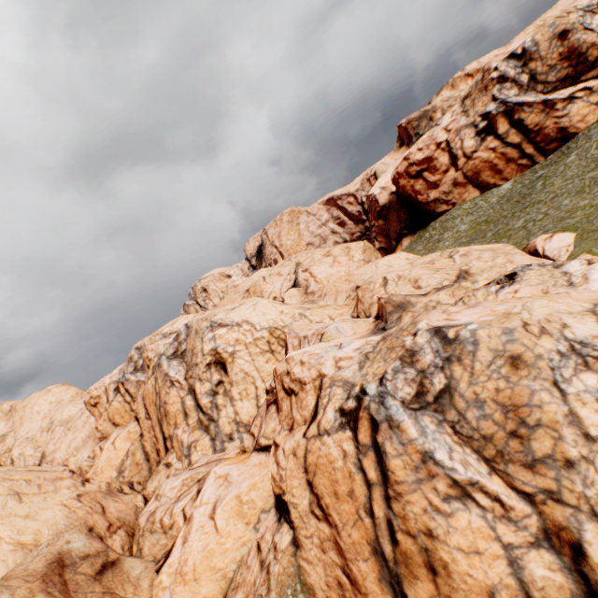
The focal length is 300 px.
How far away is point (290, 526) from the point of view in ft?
37.7

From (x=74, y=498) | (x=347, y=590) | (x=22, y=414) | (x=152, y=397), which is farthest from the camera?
(x=22, y=414)

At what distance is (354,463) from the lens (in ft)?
31.3

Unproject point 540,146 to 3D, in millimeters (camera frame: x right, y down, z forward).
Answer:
(28602, -18090, 35406)

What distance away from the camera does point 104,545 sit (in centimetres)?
1444

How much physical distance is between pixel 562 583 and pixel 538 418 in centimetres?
315

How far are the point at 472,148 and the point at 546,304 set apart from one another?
39381 millimetres

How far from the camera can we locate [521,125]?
3559cm

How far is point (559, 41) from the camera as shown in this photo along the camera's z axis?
3362cm

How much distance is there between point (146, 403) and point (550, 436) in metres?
36.4

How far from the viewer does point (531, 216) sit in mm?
26422

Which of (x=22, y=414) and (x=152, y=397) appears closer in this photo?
(x=152, y=397)

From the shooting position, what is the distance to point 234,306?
104ft

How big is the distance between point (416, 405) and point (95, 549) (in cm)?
1616

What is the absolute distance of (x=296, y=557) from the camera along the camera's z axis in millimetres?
10750

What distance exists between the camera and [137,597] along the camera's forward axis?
1280cm

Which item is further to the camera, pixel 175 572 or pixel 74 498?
pixel 74 498

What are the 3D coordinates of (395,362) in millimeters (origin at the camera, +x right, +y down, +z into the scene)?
(3212, 2095, 9930)

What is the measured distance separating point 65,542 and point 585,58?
5844cm

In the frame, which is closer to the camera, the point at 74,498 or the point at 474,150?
the point at 74,498

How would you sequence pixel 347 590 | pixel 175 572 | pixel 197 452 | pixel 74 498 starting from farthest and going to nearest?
1. pixel 197 452
2. pixel 74 498
3. pixel 175 572
4. pixel 347 590

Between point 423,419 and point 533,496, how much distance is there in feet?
8.98

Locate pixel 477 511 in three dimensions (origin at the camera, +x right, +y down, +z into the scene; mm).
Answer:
(4161, 4943, 6953)
